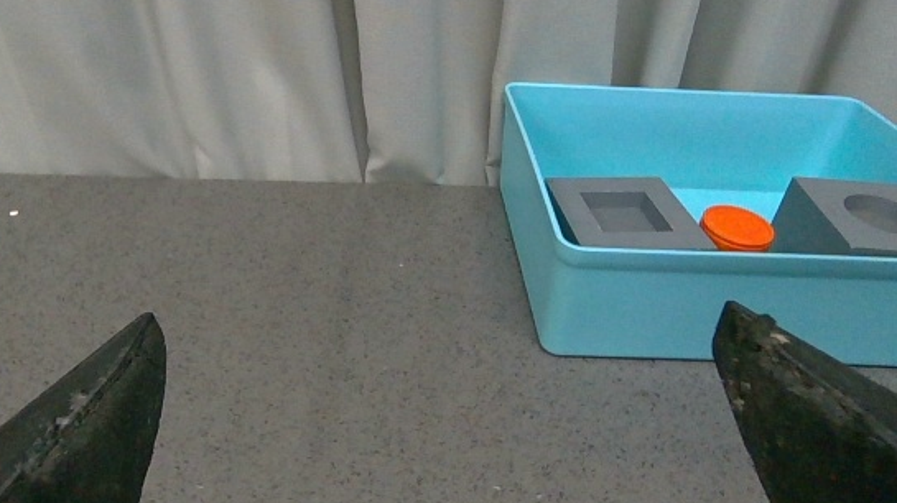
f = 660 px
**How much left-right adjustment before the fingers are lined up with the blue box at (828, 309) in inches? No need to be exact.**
11 inches right

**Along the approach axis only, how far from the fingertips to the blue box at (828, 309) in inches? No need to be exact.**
~10 inches

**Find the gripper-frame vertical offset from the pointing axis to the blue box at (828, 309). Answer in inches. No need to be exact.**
8 inches down

